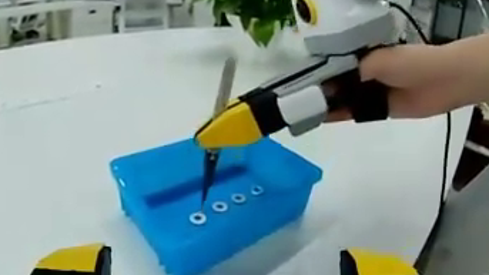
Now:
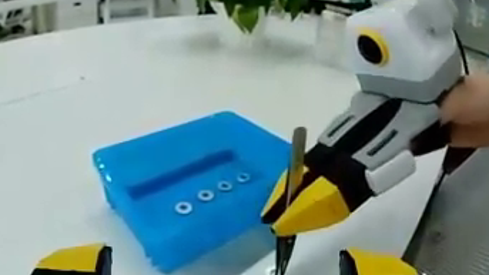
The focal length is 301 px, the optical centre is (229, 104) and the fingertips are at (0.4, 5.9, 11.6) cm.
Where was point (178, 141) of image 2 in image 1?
[194, 153]
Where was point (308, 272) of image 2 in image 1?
out of view
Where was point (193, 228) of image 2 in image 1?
[206, 238]
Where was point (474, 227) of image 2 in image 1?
[481, 243]
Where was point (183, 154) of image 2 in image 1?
[198, 165]
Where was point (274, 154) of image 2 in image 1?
[288, 168]
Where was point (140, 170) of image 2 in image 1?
[156, 179]
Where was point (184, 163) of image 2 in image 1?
[199, 174]
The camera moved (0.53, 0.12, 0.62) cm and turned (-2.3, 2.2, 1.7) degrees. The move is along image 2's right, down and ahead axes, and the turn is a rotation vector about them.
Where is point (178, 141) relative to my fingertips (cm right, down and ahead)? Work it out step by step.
Same point in image 1: (194, 153)
Lens distortion: small
Without the rotation = (194, 153) rotated by (2.3, -2.2, -1.7) degrees = (184, 142)
Shift in x = 184 - 178 = 6 px, too small to triangulate
Depth by eye ~ 30.9 cm
Right of the camera = (x - centre x) * depth / focal length = (178 - 229) * 30.9 / 301 = -5.2 cm
Down from the camera = (y - centre y) * depth / focal length = (141 - 104) * 30.9 / 301 = 3.8 cm
Offset = (right, down, depth) - fingertips = (-5.2, 3.8, 30.9) - (0.4, 5.9, 11.6) = (-5.6, -2.1, 19.3) cm
Would the fingertips close on that exact spot? no
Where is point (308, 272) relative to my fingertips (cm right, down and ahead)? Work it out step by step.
Same point in image 1: out of view, so can't triangulate
Depth by eye ~ 21.2 cm
Right of the camera ~ 6.5 cm
Down from the camera ~ 13.7 cm
Offset = (right, down, depth) - fingertips = (6.5, 13.7, 21.2) - (0.4, 5.9, 11.6) = (6.1, 7.8, 9.6) cm
Would the fingertips close on that exact spot? no
